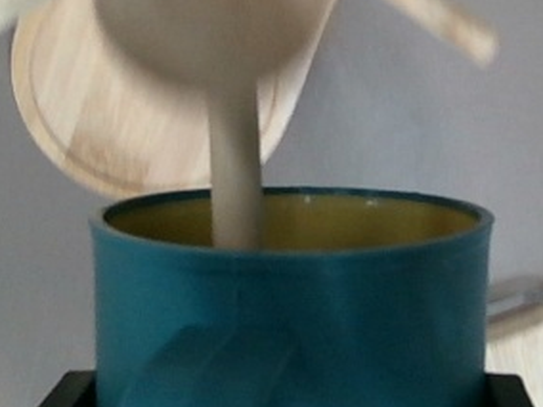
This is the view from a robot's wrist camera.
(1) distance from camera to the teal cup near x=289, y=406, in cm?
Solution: Somewhere near 10.8 cm.
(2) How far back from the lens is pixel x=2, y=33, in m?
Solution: Somewhere near 0.365 m.
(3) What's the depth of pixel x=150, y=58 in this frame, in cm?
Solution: Roughly 7.7 cm from the viewpoint.
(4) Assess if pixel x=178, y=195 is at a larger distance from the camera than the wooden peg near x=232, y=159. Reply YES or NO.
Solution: YES
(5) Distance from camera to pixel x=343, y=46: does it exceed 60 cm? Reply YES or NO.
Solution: NO
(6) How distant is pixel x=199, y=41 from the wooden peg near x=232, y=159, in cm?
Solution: The distance is about 4.2 cm.
